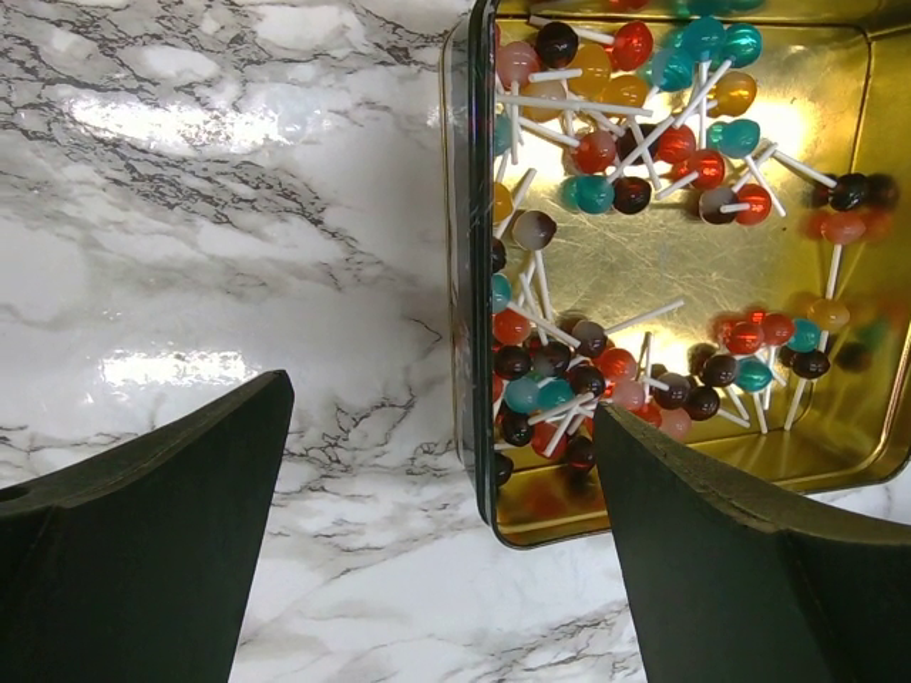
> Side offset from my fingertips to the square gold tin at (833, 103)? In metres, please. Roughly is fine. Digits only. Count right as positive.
0.15
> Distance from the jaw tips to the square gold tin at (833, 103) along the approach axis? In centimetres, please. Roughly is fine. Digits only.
13
